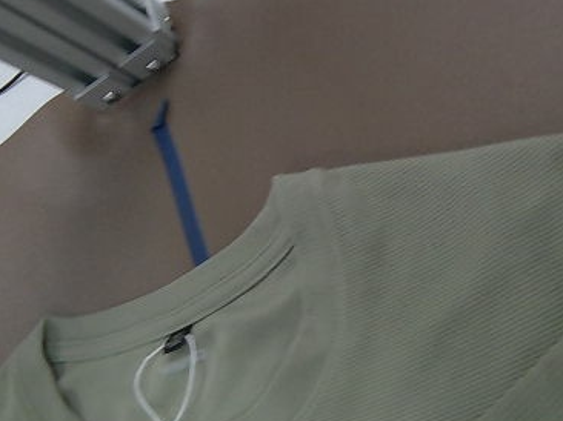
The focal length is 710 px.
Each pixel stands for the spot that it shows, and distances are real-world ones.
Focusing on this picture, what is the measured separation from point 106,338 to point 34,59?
0.15 meters

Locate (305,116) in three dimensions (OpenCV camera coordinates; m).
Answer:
(0.012, -0.048, 0.357)

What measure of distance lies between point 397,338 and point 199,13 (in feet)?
0.70

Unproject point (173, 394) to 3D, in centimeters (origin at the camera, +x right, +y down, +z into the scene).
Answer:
(-5.4, 9.2, 36.1)

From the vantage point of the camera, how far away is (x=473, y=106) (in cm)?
31.5

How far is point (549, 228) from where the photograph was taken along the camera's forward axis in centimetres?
28.7

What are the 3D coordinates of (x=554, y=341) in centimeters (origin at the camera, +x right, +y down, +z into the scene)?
(10.8, 5.2, 28.0)

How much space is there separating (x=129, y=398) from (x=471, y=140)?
8.52 inches

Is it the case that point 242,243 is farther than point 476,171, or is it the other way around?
point 242,243

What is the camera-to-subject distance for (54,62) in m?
0.37

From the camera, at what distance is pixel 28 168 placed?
0.45m

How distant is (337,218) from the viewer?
1.097 feet

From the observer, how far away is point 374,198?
32.8 centimetres

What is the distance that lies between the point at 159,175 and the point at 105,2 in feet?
0.32

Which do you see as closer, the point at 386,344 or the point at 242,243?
the point at 386,344

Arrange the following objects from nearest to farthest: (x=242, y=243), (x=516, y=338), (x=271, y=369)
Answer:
(x=516, y=338), (x=271, y=369), (x=242, y=243)

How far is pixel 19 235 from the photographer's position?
1.446 feet

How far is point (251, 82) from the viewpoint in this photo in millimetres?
378

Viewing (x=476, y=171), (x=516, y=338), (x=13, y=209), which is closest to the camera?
(x=516, y=338)

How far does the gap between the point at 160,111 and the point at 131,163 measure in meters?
0.04

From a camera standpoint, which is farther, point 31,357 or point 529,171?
point 31,357

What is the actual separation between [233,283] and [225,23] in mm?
144

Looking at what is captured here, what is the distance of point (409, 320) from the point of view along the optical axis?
0.31m
